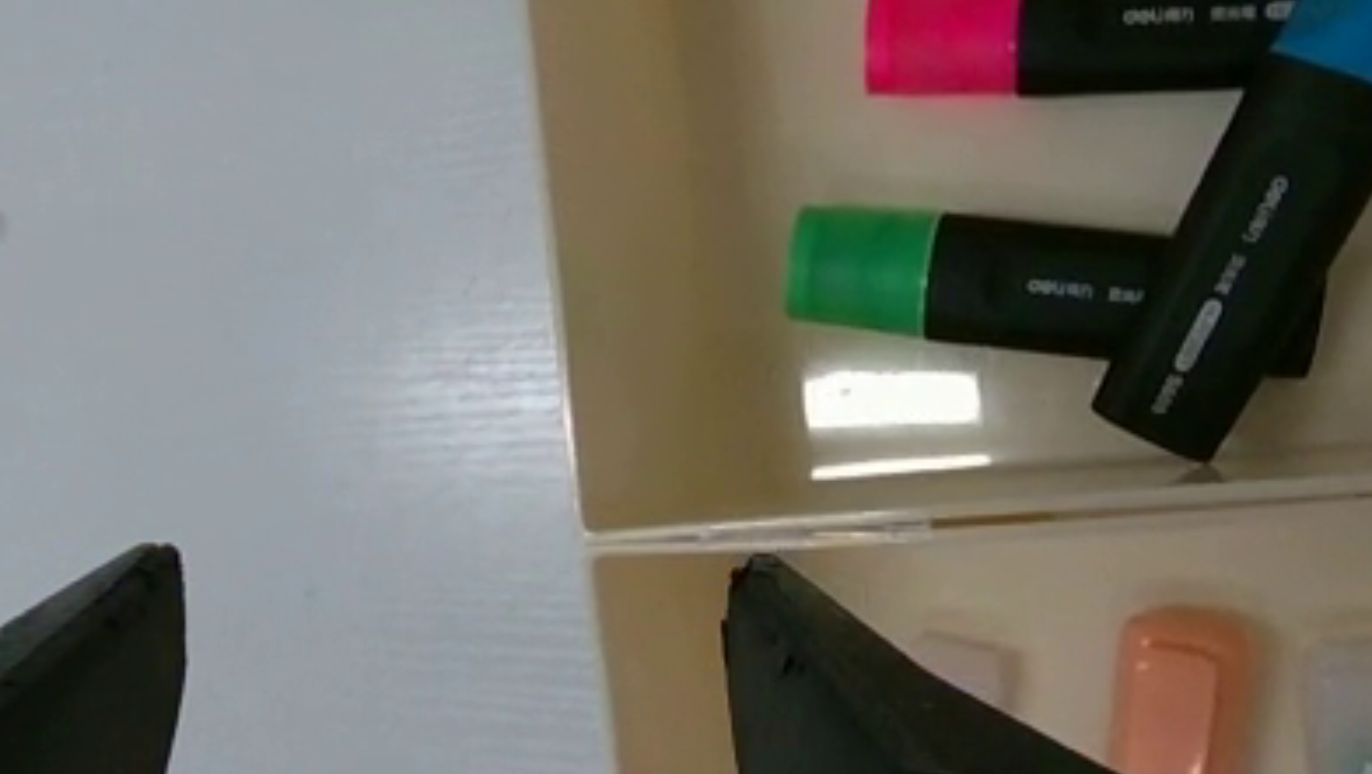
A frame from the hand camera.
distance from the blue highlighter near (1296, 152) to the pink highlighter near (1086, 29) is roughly 1.9 inches
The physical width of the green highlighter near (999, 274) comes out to 1.1 inches.
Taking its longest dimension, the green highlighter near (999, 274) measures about 2.8 inches.
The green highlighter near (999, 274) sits 11.2 inches from the camera.
